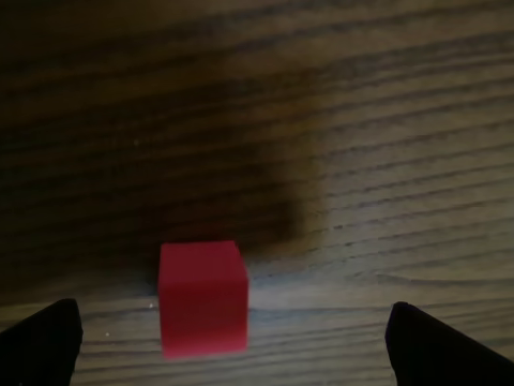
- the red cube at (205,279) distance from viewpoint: 10 centimeters
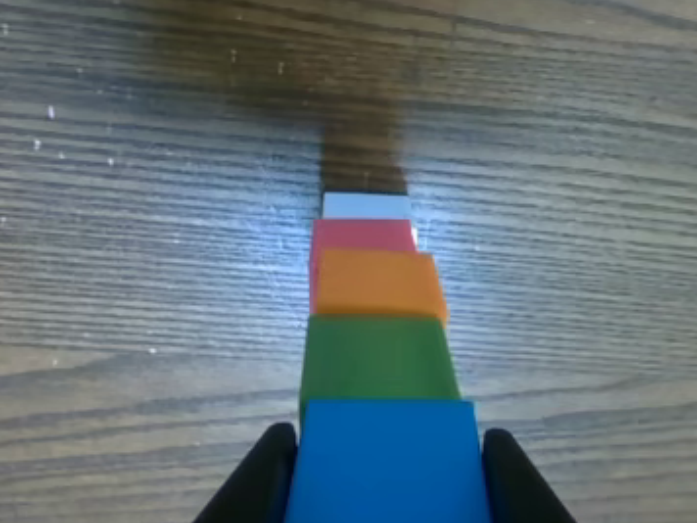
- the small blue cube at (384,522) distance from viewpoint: 8 centimeters
